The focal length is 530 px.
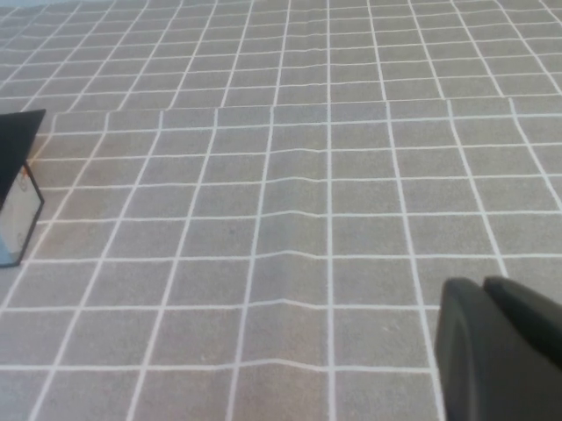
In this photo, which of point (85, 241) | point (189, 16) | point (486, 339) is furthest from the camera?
point (189, 16)

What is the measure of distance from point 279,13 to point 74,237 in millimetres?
452

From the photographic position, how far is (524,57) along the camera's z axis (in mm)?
534

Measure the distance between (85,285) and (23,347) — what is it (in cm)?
5.1

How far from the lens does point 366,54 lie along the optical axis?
1.877 feet

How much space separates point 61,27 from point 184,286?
55.5 centimetres

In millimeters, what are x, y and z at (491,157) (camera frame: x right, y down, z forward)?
(161, -49, 407)

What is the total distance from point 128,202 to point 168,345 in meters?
0.14

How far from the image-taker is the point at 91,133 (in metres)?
0.49

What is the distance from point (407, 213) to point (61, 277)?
0.23 meters

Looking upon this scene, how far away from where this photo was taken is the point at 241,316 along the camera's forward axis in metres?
0.31

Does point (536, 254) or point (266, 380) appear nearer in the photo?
point (266, 380)

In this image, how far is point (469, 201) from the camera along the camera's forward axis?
369mm

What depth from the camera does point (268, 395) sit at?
26.5 centimetres

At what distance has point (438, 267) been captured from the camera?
32.4 centimetres

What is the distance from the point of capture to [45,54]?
2.147 feet

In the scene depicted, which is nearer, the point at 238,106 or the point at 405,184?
the point at 405,184

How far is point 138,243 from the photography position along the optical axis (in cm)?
36.4

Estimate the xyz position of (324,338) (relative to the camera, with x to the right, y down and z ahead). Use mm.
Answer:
(24, 64, 289)

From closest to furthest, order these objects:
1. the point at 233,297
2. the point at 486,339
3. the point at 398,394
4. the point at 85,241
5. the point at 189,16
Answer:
the point at 486,339 → the point at 398,394 → the point at 233,297 → the point at 85,241 → the point at 189,16

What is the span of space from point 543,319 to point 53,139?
1.561ft

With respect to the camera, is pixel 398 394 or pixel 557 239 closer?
pixel 398 394

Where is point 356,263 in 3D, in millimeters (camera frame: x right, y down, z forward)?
(48, 26, 332)
